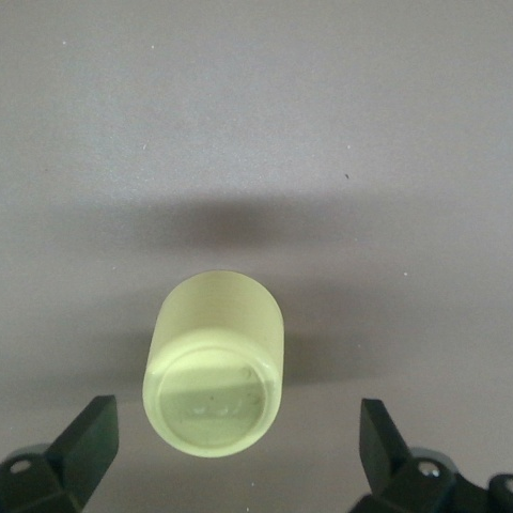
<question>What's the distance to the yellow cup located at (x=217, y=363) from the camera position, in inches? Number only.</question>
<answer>6.5</answer>
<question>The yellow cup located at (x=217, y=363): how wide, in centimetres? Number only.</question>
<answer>5.7</answer>
